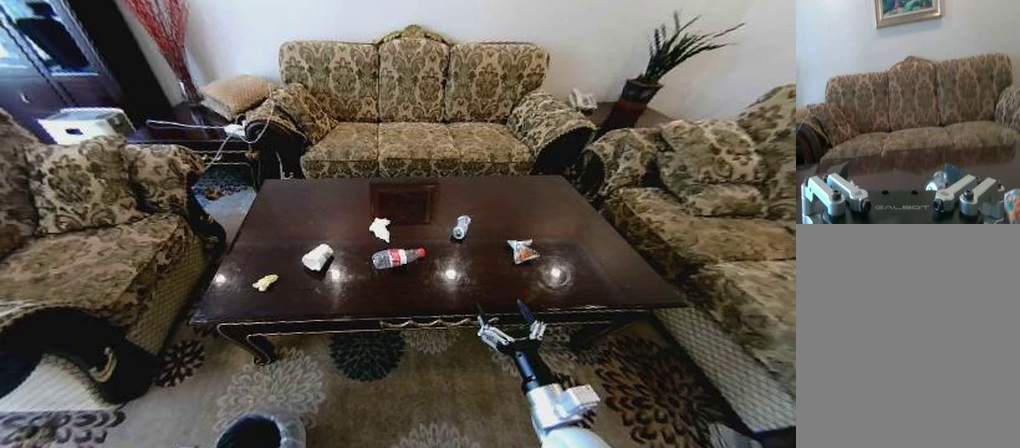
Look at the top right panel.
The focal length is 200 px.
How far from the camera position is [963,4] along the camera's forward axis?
7.764ft

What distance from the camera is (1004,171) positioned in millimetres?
812

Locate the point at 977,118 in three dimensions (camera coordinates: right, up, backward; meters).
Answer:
(0.689, -0.047, -2.077)

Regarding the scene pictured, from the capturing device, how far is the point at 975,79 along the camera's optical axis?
2.098 metres

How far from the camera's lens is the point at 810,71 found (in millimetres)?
2470

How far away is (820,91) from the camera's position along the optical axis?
2.485 metres

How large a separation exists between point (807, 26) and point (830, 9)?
349mm

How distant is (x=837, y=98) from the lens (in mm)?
2162

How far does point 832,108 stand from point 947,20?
1546 millimetres

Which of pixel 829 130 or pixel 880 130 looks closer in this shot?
pixel 829 130

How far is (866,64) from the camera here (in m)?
2.446

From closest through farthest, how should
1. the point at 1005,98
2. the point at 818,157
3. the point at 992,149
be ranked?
the point at 992,149
the point at 818,157
the point at 1005,98

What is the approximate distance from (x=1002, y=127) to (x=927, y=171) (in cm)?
106.2

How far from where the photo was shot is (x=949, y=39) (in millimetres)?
2404

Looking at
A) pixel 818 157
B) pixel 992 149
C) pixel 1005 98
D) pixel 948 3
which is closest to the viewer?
pixel 992 149

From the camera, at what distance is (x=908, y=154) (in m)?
1.130

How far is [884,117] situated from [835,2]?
4.300ft

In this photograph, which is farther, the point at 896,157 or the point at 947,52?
the point at 947,52

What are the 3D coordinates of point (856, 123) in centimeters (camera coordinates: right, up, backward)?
(-56.5, -9.3, -212.2)

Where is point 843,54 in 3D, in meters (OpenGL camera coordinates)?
(-0.833, 0.560, -2.440)

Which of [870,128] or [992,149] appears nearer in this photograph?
[992,149]

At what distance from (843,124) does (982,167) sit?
1.388 meters

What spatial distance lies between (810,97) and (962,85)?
1.912m
